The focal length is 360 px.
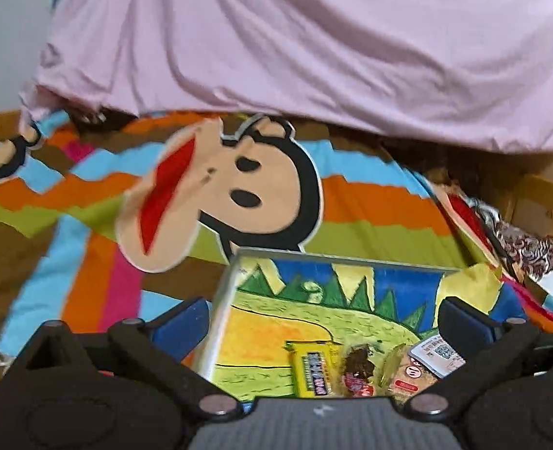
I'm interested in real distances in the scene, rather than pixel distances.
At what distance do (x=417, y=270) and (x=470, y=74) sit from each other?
42.0 cm

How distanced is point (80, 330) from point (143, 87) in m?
0.580

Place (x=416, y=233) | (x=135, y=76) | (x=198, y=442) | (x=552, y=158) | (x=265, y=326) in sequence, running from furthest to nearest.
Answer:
(x=135, y=76) → (x=552, y=158) → (x=416, y=233) → (x=265, y=326) → (x=198, y=442)

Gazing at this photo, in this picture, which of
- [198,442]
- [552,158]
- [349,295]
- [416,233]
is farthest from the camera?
[552,158]

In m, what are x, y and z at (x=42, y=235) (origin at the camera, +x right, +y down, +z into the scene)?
(-0.254, 0.014, 0.329)

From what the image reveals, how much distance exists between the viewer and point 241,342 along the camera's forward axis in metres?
0.355

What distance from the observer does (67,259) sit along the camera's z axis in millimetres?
338

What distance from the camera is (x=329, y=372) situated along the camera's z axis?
1.016ft

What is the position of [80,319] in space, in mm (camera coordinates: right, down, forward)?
(-187, 88, 296)

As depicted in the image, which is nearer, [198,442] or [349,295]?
[198,442]

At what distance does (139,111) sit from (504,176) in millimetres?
835

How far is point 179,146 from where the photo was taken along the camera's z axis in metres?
0.531

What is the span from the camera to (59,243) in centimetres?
33.9

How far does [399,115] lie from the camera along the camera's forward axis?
0.638m

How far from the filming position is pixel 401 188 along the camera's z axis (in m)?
0.581

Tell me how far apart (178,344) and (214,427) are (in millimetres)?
69

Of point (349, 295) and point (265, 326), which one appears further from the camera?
point (349, 295)

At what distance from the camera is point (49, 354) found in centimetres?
8.0

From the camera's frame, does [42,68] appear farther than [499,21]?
Yes

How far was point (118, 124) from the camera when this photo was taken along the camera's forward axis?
2.315 feet

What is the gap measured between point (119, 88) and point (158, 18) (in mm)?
192

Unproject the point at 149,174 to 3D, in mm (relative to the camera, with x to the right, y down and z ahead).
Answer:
(-172, -66, 463)

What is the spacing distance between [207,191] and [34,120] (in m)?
0.446
